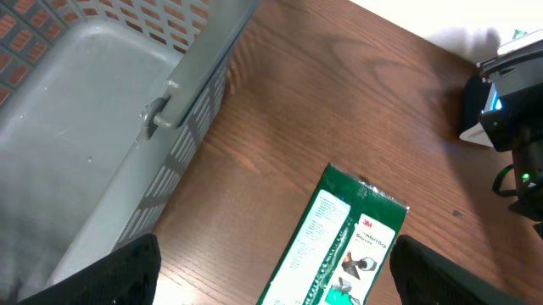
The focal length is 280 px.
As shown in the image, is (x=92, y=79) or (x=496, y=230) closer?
(x=92, y=79)

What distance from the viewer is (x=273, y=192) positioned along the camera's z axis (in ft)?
1.331

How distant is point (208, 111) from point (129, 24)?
0.206 metres

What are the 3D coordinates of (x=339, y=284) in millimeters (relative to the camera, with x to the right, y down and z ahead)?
(92, 183, 381)

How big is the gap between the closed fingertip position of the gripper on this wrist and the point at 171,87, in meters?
0.095

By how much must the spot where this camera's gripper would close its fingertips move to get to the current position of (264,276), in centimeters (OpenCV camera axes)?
(-1.2, 13.8, 28.6)

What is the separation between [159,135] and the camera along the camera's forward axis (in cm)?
13.1

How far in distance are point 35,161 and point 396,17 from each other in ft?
1.952

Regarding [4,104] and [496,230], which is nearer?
[4,104]

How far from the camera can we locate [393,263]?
0.095 meters

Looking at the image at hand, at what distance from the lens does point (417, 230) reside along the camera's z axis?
16.77 inches

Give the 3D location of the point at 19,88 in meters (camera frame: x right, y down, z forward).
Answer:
(-0.321, -0.081, 0.345)

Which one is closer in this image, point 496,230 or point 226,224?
point 226,224

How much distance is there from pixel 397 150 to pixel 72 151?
1.550 ft

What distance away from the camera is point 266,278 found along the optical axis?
38.1 centimetres

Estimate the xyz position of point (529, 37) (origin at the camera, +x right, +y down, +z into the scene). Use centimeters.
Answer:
(25.4, -11.4, 27.1)

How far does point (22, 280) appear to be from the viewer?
0.321m

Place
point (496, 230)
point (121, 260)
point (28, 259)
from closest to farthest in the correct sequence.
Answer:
point (121, 260), point (28, 259), point (496, 230)

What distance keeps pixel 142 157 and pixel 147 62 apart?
315mm

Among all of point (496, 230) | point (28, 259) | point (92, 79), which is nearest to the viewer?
point (28, 259)

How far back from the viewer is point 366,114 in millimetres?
453

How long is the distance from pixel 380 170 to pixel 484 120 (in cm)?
15.2

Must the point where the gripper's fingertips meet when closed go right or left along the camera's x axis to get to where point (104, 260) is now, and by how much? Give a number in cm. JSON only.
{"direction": "left", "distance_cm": 4.4}

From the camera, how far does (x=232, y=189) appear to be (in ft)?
1.305

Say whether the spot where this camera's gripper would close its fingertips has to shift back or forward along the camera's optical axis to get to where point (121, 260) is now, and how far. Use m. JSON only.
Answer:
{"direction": "back", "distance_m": 0.019}

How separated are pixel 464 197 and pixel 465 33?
276 millimetres

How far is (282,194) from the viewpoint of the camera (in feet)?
1.335
